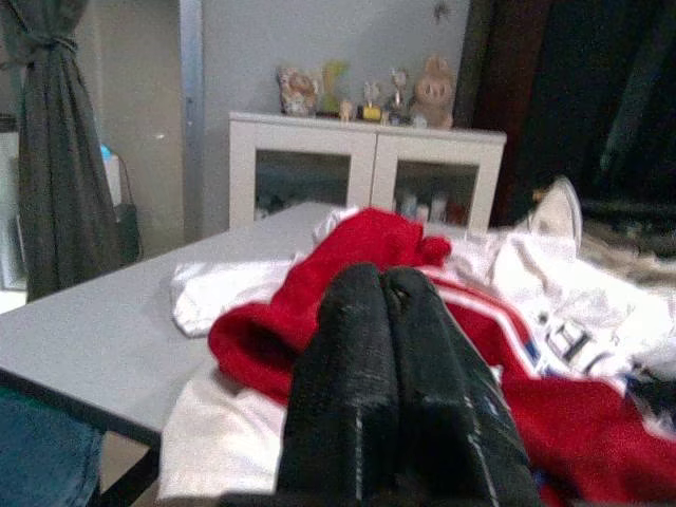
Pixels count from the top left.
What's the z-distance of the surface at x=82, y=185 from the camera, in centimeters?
120.0 cm
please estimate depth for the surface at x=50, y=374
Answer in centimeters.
30.8 cm
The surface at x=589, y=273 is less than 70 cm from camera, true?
Yes
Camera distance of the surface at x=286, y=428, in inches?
2.5 in
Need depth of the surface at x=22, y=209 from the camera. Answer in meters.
1.203 m
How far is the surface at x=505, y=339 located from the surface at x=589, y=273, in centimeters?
18.2 cm
